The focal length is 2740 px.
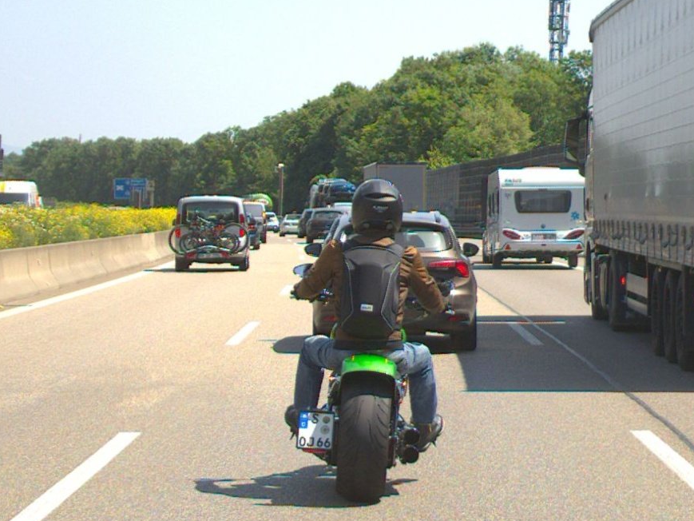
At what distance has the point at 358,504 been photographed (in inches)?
525

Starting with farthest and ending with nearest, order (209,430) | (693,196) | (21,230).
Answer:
1. (21,230)
2. (693,196)
3. (209,430)

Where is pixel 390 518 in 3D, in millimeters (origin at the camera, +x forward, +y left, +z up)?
(13358, -215, -1249)

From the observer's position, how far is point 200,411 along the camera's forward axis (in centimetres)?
2053

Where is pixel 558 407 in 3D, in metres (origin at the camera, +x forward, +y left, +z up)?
(20.79, -1.61, -1.11)

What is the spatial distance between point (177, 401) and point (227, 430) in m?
2.62

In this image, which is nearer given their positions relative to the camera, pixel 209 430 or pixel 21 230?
pixel 209 430

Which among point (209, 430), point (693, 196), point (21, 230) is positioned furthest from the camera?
point (21, 230)

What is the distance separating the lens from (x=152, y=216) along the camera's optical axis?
74.9m

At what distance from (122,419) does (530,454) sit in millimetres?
3736

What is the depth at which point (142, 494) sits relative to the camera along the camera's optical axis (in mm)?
14669

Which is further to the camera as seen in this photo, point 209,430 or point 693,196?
point 693,196

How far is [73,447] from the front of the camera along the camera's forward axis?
1746cm

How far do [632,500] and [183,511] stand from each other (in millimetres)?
2409

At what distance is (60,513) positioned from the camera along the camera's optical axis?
13.7 metres

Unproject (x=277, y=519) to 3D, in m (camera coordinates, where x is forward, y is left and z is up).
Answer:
(13.43, 0.34, -1.26)

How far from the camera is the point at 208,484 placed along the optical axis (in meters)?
15.2

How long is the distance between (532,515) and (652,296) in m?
19.5

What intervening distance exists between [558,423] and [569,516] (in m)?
6.07

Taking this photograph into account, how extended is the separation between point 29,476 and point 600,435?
4523mm

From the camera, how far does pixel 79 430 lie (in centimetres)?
1887

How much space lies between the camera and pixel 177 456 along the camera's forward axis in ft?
55.2
